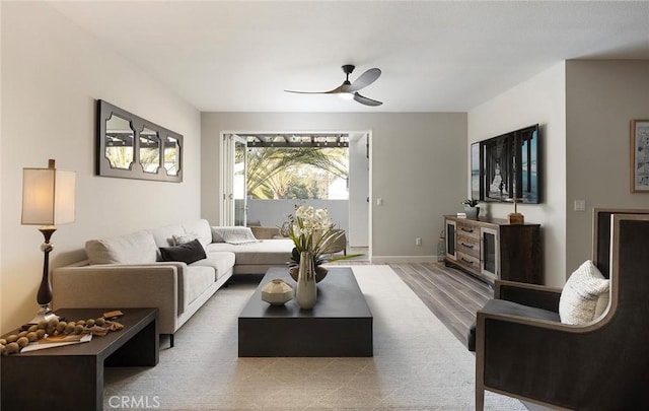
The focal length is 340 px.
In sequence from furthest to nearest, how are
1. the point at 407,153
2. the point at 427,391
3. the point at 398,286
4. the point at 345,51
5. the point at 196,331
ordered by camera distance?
the point at 407,153 > the point at 398,286 > the point at 345,51 > the point at 196,331 > the point at 427,391

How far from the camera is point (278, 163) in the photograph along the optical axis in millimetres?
9258

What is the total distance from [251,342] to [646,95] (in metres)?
4.70

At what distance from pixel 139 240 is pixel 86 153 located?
89cm

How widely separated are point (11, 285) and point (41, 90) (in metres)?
1.37

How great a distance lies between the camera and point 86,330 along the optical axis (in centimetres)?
186

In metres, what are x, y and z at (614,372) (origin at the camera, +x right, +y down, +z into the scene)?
(1.22, 0.71, 1.42)

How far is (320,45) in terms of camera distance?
3215 millimetres

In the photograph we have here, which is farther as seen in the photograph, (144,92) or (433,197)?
(433,197)

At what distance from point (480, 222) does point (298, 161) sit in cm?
576

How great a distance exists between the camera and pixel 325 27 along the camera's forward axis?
288cm

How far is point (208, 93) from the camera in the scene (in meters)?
4.81

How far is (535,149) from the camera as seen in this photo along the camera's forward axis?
3941 mm

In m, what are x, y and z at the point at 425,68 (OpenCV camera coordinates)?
(1.15, -1.56, 3.84)

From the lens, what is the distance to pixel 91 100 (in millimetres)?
3029

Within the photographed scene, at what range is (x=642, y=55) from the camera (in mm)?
3512

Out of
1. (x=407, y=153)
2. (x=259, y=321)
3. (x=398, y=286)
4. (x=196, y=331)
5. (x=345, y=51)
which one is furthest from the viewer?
(x=407, y=153)

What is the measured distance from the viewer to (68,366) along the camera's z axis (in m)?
1.62

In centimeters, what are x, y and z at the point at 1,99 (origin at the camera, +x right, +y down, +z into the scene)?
(-203, -66, 212)

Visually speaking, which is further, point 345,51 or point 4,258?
point 345,51

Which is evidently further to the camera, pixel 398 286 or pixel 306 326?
pixel 398 286

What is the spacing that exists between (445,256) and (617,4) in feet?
12.6

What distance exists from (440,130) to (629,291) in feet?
16.1
